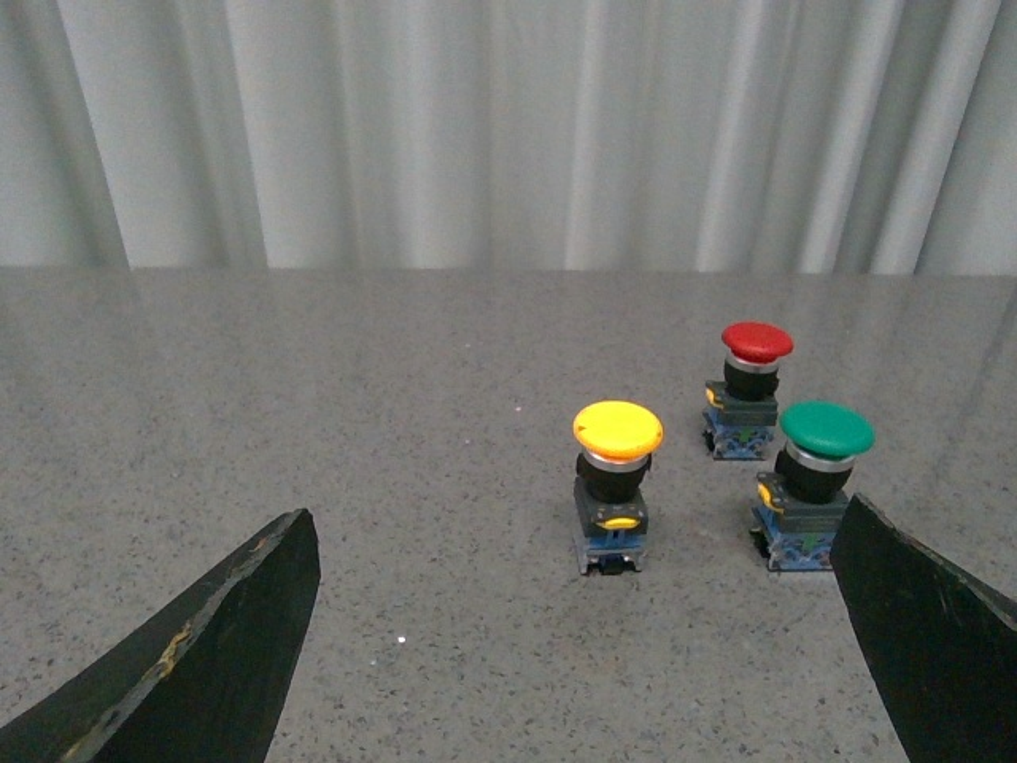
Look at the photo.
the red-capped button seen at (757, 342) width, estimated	37 millimeters
